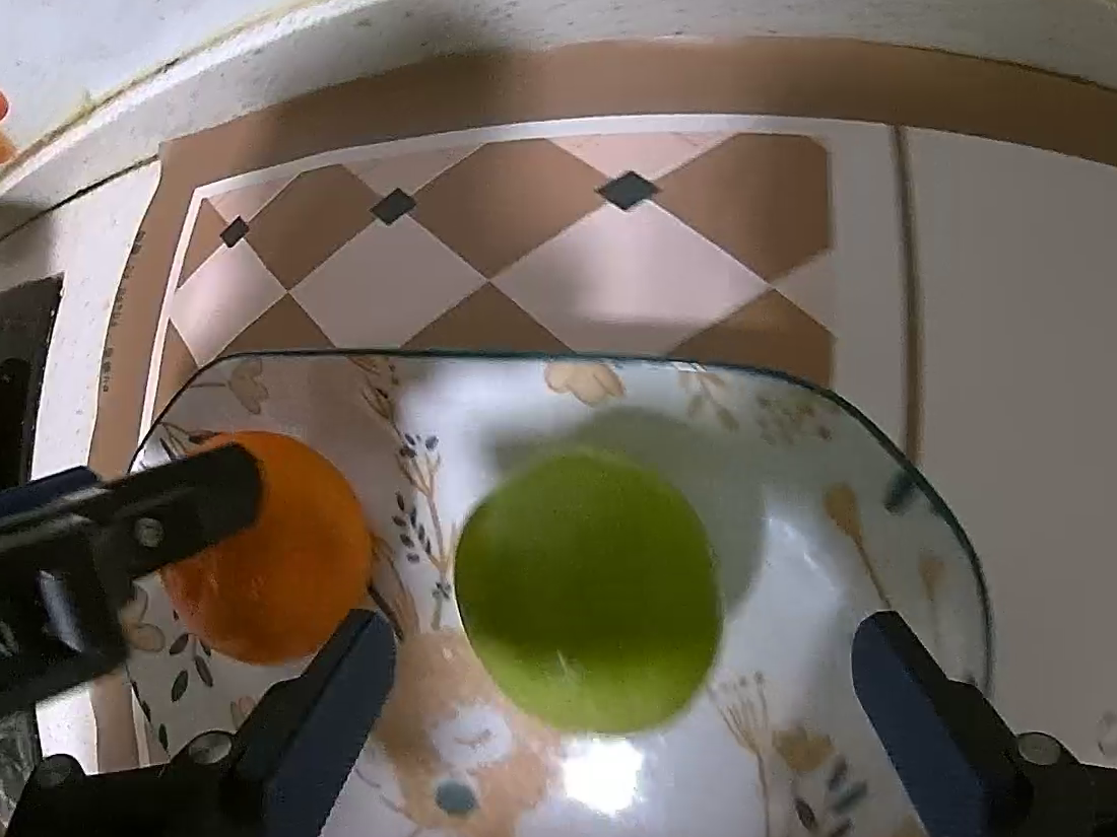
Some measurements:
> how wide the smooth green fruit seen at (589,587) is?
5.1 cm
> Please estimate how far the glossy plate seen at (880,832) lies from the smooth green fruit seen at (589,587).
9.8 cm
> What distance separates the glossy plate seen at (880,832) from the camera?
12.3 cm
